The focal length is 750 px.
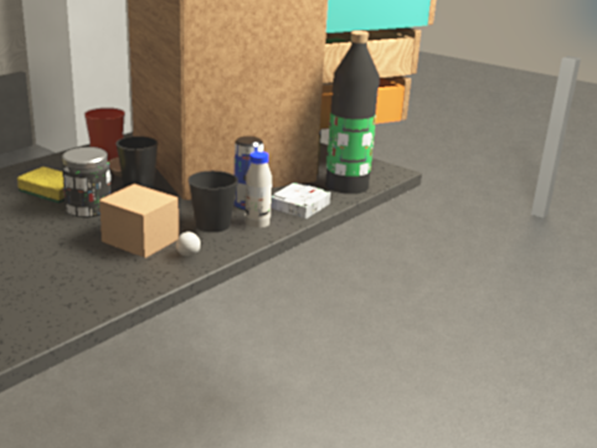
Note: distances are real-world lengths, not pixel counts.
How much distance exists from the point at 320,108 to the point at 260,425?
915mm

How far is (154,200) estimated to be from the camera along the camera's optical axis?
124.0 centimetres

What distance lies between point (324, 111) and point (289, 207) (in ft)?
0.785

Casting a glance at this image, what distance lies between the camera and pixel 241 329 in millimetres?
2386

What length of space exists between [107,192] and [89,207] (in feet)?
0.142

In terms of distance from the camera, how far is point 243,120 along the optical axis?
1.430m

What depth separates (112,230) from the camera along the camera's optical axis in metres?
1.240

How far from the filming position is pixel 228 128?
4.666 feet

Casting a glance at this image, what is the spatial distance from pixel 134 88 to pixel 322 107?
0.447 metres

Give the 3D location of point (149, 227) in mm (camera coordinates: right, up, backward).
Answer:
(-244, -6, -1209)

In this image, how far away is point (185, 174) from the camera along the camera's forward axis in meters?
1.420

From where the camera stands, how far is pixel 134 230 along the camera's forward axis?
3.971 ft

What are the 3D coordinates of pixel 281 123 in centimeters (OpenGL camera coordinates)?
(-3.4, 19.8, -146.9)

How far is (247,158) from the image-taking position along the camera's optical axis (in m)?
1.362

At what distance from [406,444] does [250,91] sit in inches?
41.30

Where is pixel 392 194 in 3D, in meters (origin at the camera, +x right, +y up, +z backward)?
(0.192, 0.062, -1.566)

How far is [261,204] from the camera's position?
132.9cm
